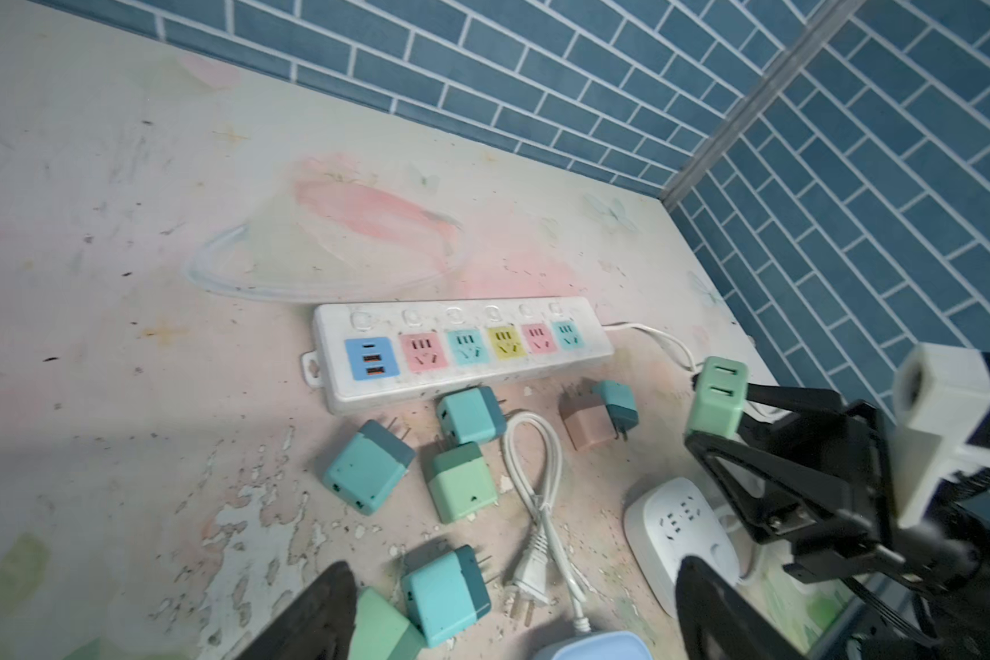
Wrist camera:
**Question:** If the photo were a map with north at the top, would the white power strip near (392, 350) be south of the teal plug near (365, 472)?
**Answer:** No.

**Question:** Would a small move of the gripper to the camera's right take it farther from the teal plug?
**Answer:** Yes.

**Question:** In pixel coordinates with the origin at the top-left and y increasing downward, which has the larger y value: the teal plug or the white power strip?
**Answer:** The teal plug.

